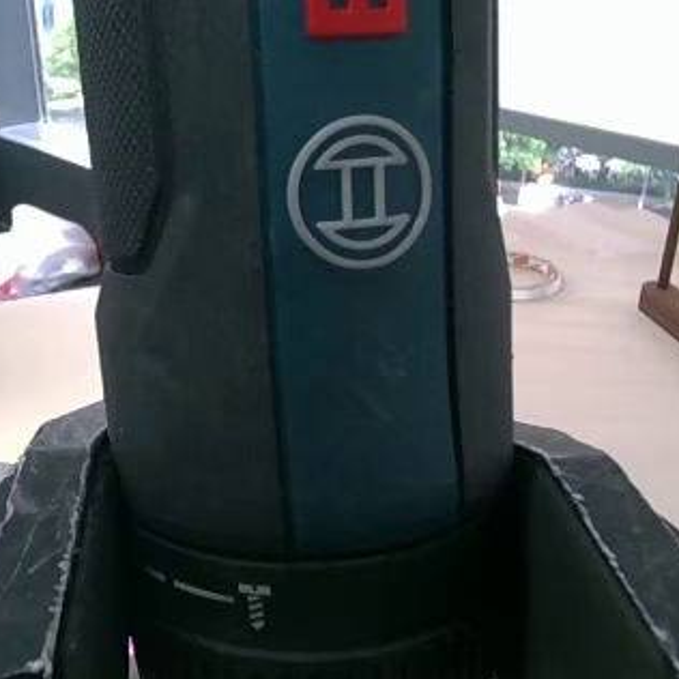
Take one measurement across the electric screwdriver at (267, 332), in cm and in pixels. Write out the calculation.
Actual span ≈ 3.5 cm
Edges: (99, 337), (505, 325)
Apparent span = √((505 − 99)² + (337 − 325)²) = 406 px
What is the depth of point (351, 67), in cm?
6.3
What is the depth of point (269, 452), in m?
0.068
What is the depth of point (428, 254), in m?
0.067
